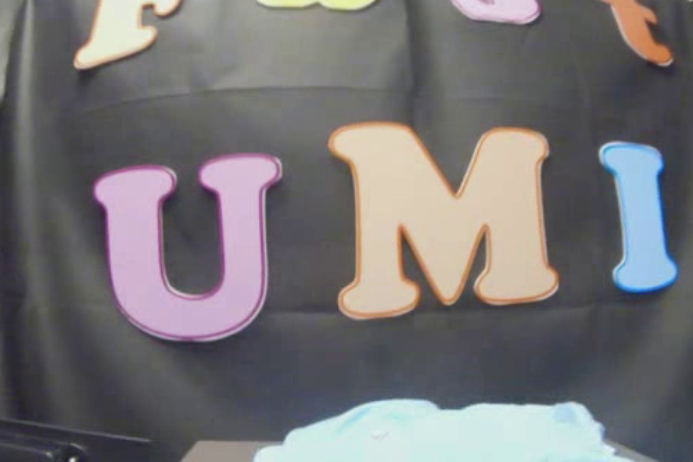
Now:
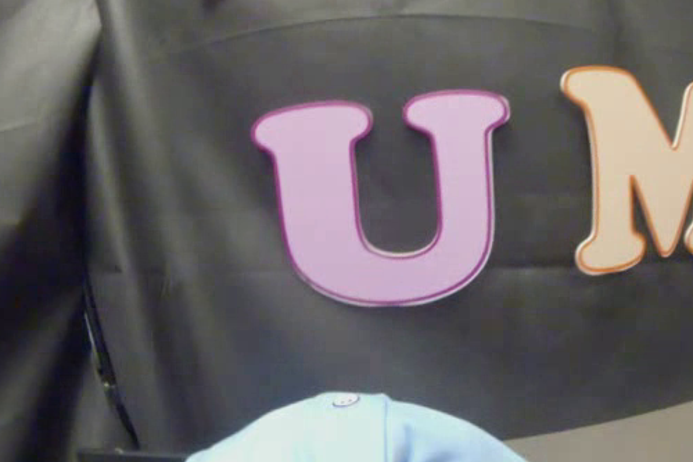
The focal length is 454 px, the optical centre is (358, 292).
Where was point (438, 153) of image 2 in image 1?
[222, 209]
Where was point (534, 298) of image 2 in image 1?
[314, 340]
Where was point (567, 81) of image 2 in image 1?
[335, 140]
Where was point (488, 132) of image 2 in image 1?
[263, 190]
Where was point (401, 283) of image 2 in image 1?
[194, 321]
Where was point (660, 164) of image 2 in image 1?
[438, 213]
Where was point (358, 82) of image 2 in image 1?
[171, 149]
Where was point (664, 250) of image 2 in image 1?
[446, 298]
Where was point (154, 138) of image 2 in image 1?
[28, 188]
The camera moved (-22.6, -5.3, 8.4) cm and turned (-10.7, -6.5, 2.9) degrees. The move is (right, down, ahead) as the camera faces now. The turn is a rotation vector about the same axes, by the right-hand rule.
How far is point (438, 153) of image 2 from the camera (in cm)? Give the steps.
Same point in image 1: (222, 209)
Lens distortion: too large to triangulate
Depth: about 51.1 cm
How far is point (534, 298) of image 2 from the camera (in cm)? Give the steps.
Same point in image 1: (314, 340)
Lens distortion: too large to triangulate
Depth: about 55.1 cm
